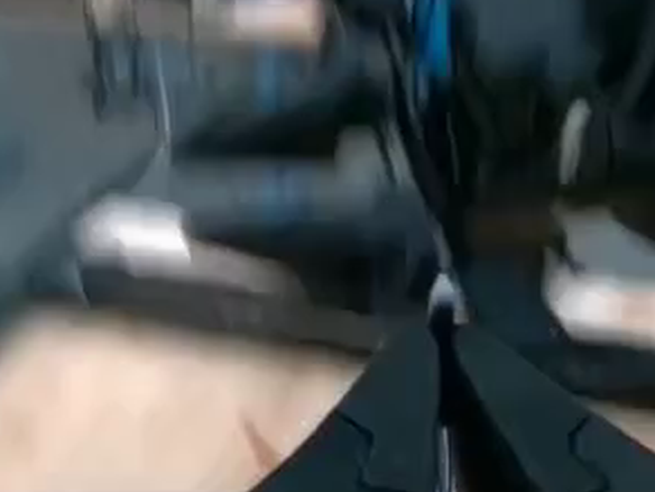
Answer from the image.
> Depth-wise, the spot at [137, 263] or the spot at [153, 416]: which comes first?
The spot at [153, 416]
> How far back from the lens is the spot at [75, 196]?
265.5 centimetres
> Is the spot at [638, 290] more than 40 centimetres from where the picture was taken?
Yes
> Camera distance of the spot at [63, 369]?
56.2 centimetres
